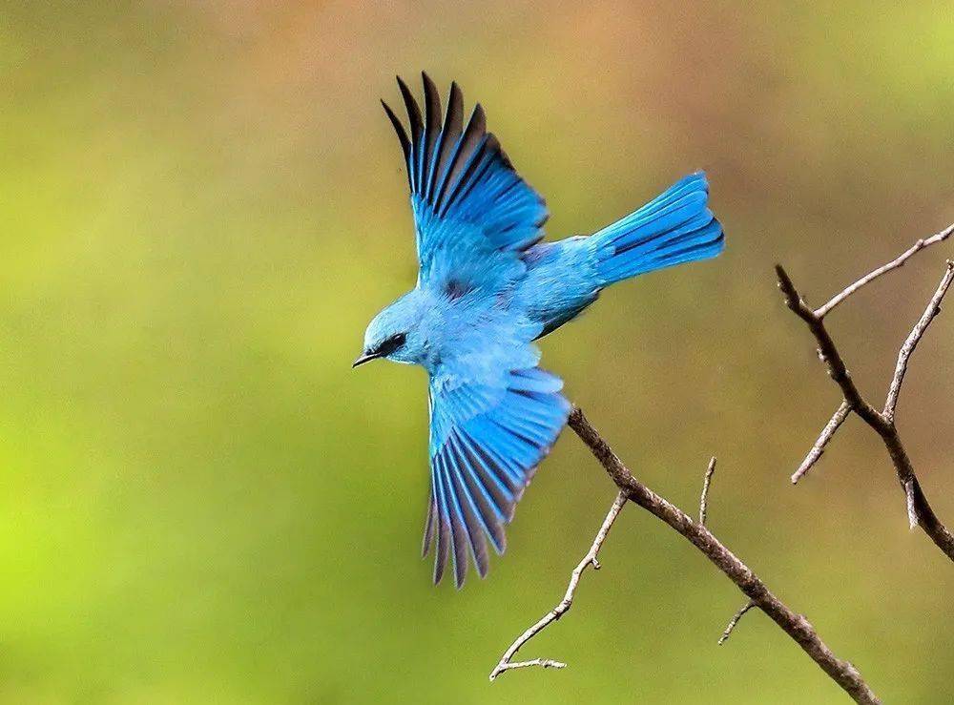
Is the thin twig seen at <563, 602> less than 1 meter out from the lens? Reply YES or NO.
YES.

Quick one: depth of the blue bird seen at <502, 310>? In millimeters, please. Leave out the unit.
758

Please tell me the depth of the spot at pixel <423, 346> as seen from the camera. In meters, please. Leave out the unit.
0.771

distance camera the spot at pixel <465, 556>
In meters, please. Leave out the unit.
0.710

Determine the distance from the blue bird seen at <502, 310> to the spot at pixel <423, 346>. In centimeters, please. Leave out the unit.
4.1

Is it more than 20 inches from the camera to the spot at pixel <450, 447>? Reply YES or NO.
YES.

